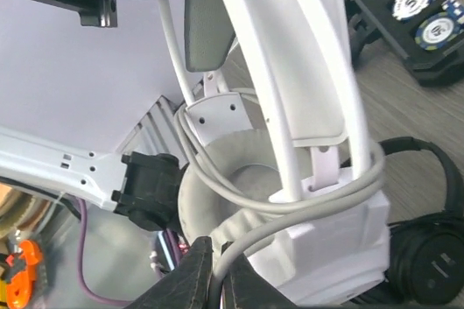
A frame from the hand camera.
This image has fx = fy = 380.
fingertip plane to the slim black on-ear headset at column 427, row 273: 7 centimeters
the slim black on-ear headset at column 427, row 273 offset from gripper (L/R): 17 centimeters to the right
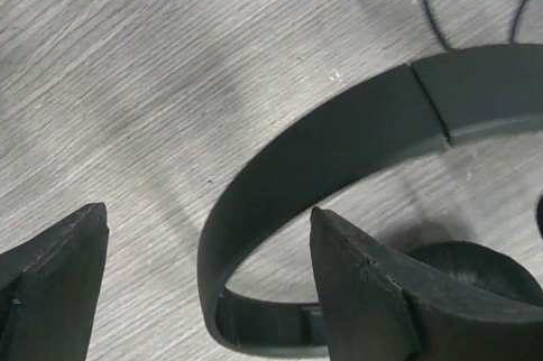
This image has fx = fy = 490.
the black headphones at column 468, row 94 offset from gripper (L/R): 6 centimeters to the right
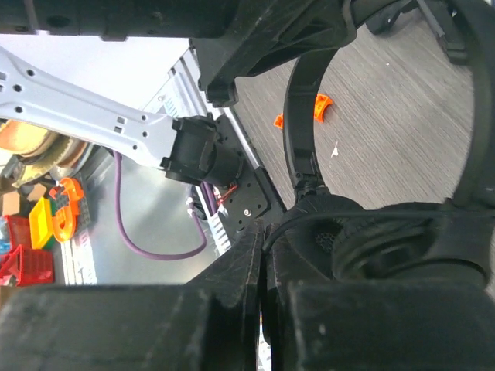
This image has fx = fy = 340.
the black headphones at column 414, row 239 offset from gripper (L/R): 6 centimeters to the right
